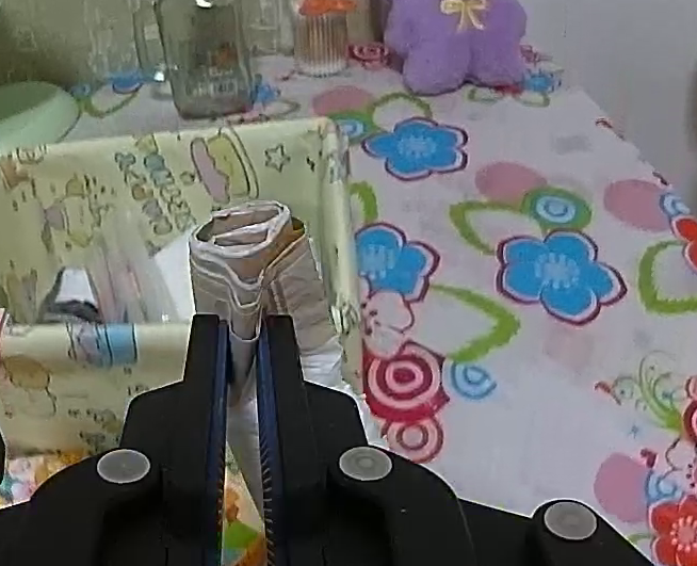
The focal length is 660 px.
### Which one is more distant from the lens: point column 578, row 99 or point column 354, row 441?
Point column 578, row 99

### How far does the camera sit from point column 676, row 166? Roughly is fine. Say it as you would aloud.
Eighty-eight centimetres

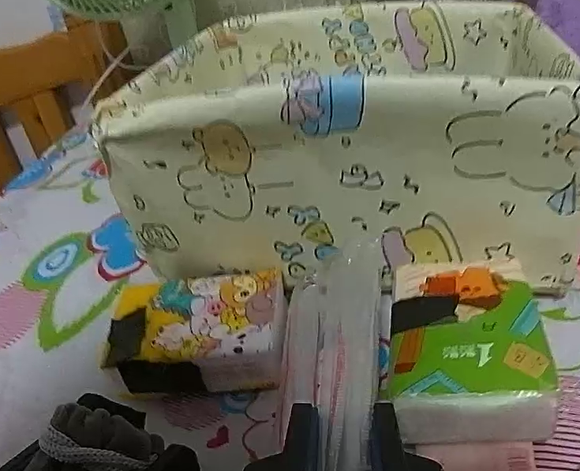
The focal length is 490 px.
### Which one is more distant from the lens: point column 321, row 32 or point column 570, row 177?
Point column 321, row 32

### How far does the camera sit from point column 497, row 322? Roughly is fine. Say it as you would aloud.
Fifteen centimetres

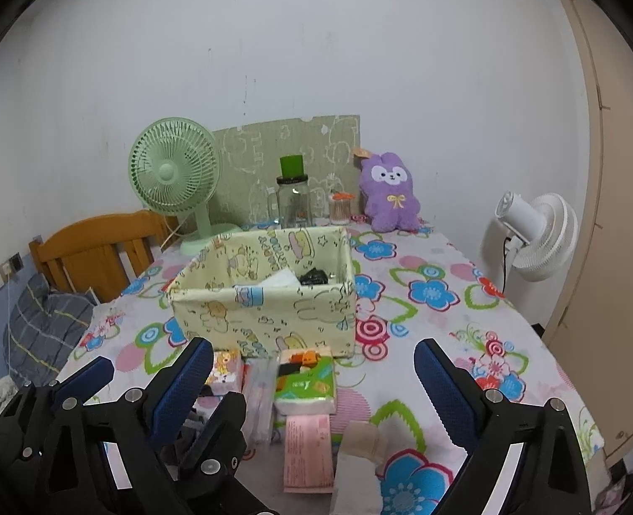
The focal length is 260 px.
### Which one is more distant from the lens: point column 452, row 331 or point column 342, row 202?
Point column 342, row 202

### How far does the camera sit from point column 139, row 122? Roughly is fine. Say it as you would aloud.
Fifty-six centimetres

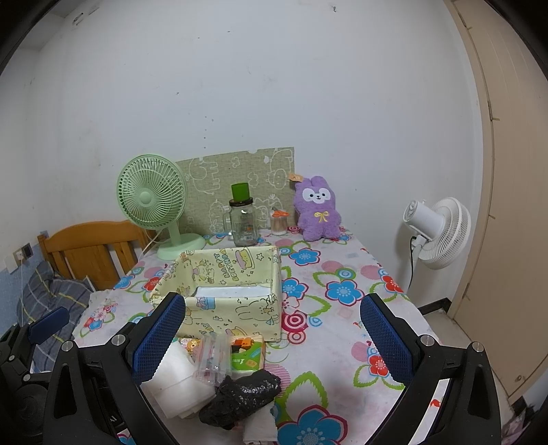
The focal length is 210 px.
### Which one is more distant from the lens: point column 218, row 137 or point column 404, row 350?
Point column 218, row 137

### How far does the camera sit from point column 371, row 403? Roughly is fine. Say it as you would aloud.
Eighteen centimetres

